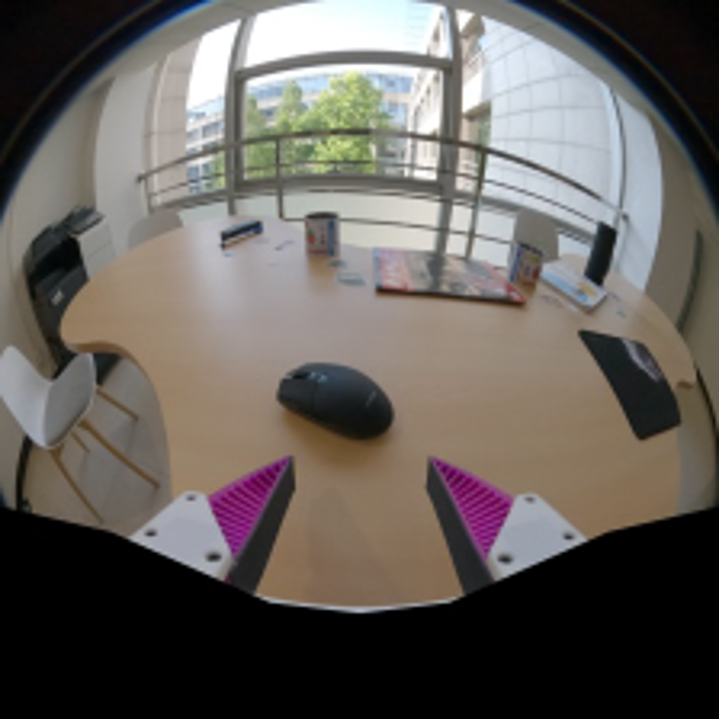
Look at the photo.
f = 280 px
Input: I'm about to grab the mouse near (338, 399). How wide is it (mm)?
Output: 54 mm
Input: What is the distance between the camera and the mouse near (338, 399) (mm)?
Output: 237 mm
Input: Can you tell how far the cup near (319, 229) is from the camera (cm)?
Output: 51.2 cm
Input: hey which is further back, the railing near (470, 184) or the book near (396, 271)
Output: the railing
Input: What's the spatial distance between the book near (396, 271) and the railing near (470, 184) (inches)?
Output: 59.4 in
